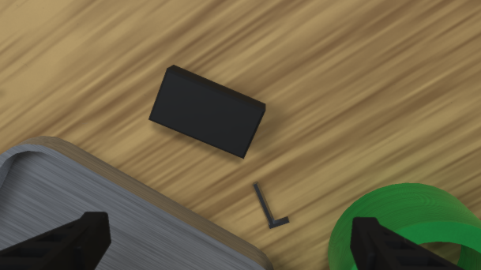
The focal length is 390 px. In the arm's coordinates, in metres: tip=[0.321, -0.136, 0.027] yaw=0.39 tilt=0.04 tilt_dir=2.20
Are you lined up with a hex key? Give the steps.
Hex key: pixel (267, 209)
Going straight down, the gripper lands at: (244, 144)
Error right in the picture ≈ 0.013 m
Error up in the picture ≈ -0.049 m
Picture right, in the arm's axes = (cos(yaw), sin(yaw)) = (cos(0.39), sin(0.39)) = (0.925, 0.380)
Picture up, in the arm's axes = (-sin(yaw), cos(yaw)) = (-0.380, 0.925)
Move = error right × picture right + error up × picture up = 0.013 × (0.925, 0.380) + (-0.049) × (-0.380, 0.925) = (0.031, -0.040) m
Goal = tip + move = (0.321, -0.136) + (0.031, -0.040) = (0.352, -0.176) m
Length of the move = √(0.031² + (-0.040)²) = 0.051 m
Lined up (within 0.02 m)? 0.051 ≥ 0.02, so no
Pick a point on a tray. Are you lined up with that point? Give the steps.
Tray: pixel (140, 238)
Going straight down, the gripper lands at: (244, 144)
Error right in the picture ≈ -0.071 m
Error up in the picture ≈ -0.072 m
Picture right, in the arm's axes = (cos(yaw), sin(yaw)) = (cos(0.39), sin(0.39)) = (0.925, 0.380)
Picture up, in the arm's axes = (-sin(yaw), cos(yaw)) = (-0.380, 0.925)
Move = error right × picture right + error up × picture up = -0.071 × (0.925, 0.380) + (-0.072) × (-0.380, 0.925) = (-0.038, -0.094) m
Goal = tip + move = (0.321, -0.136) + (-0.038, -0.094) = (0.283, -0.230) m
Length of the move = √((-0.038)² + (-0.094)²) = 0.101 m
Lined up (within 0.02 m)? 0.101 ≥ 0.02, so no
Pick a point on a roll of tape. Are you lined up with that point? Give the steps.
Roll of tape: pixel (418, 224)
Going straight down, the gripper lands at: (244, 144)
Error right in the picture ≈ 0.091 m
Error up in the picture ≈ -0.032 m
Picture right, in the arm's axes = (cos(yaw), sin(yaw)) = (cos(0.39), sin(0.39)) = (0.925, 0.380)
Picture up, in the arm's axes = (-sin(yaw), cos(yaw)) = (-0.380, 0.925)
Move = error right × picture right + error up × picture up = 0.091 × (0.925, 0.380) + (-0.032) × (-0.380, 0.925) = (0.096, 0.005) m
Goal = tip + move = (0.321, -0.136) + (0.096, 0.005) = (0.417, -0.131) m
Length of the move = √(0.096² + 0.005²) = 0.096 m
Lined up (within 0.02 m)? 0.096 ≥ 0.02, so no
